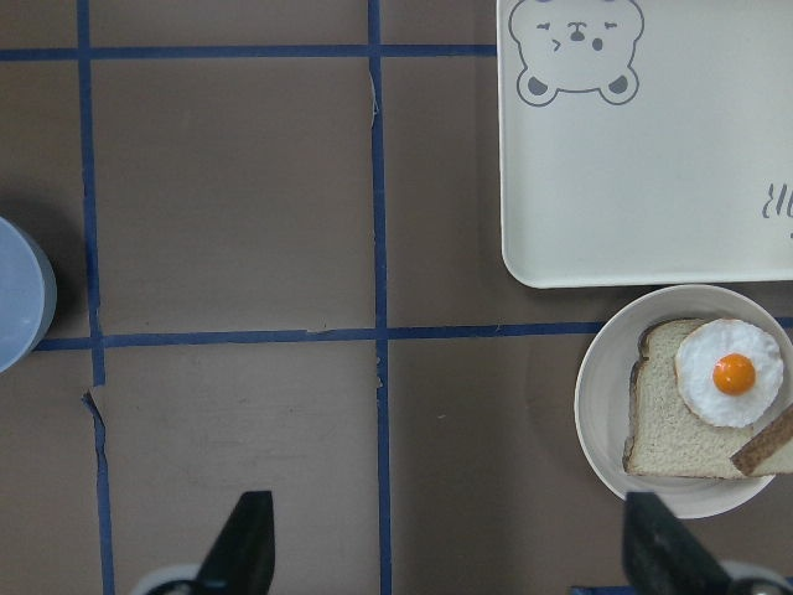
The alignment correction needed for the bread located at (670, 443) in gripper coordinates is 0.21 meters to the right and 0.10 meters down.
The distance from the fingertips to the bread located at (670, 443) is 0.40 meters.
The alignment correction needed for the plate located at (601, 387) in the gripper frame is 0.16 meters to the right and 0.06 meters down.
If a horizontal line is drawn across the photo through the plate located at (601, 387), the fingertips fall below it.
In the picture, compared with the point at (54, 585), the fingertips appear higher.
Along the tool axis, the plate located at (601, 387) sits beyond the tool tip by 0.34 meters.
